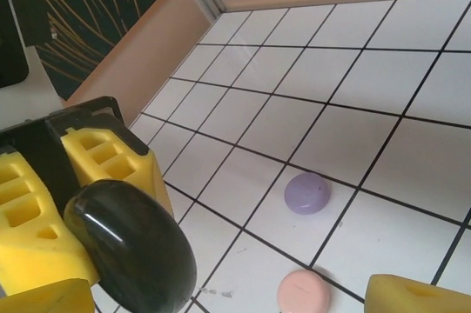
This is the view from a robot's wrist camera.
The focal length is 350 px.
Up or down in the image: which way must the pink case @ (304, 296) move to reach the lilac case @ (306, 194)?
up

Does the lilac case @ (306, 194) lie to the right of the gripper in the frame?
yes

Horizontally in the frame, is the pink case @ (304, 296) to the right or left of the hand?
right

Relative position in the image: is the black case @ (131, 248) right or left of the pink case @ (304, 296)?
left

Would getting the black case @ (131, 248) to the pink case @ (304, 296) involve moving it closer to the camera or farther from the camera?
farther

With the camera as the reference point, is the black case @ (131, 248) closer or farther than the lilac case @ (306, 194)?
closer

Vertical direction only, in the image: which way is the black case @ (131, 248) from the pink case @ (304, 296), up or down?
up

